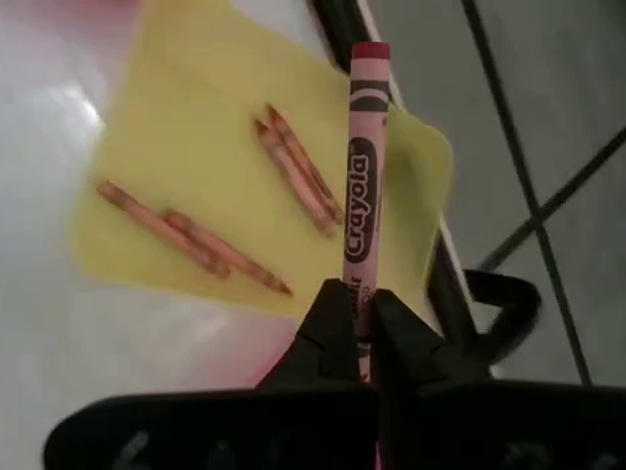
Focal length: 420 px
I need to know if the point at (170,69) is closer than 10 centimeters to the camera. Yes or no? No
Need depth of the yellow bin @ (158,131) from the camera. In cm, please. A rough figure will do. 21 centimeters
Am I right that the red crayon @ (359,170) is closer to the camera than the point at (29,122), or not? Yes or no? Yes
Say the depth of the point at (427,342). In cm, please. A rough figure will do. 7 centimeters
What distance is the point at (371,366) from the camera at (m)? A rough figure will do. 0.09 meters
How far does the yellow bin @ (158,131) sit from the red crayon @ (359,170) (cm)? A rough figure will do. 15 centimeters
